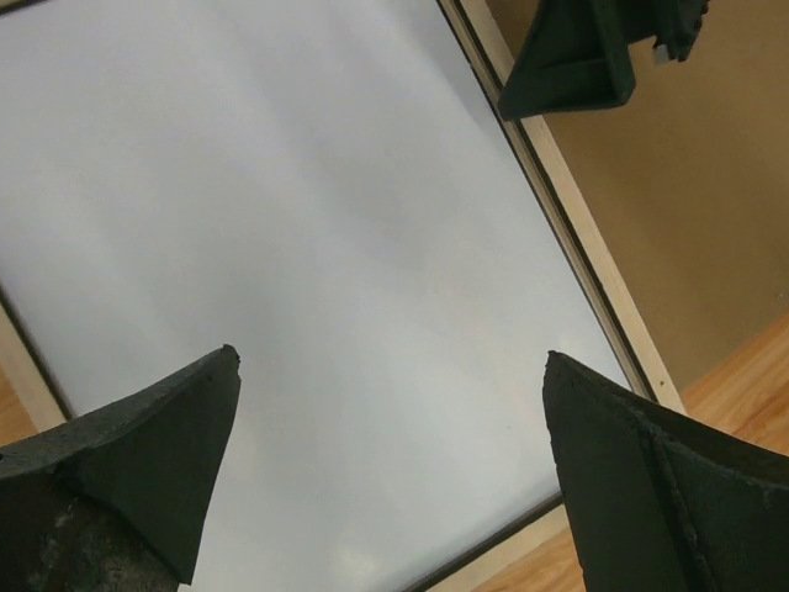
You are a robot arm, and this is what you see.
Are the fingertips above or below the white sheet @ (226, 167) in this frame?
below
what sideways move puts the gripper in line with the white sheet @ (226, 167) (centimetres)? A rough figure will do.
10 to the left
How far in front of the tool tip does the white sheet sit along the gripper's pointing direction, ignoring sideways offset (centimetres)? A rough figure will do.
18
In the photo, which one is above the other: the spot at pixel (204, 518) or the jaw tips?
the jaw tips
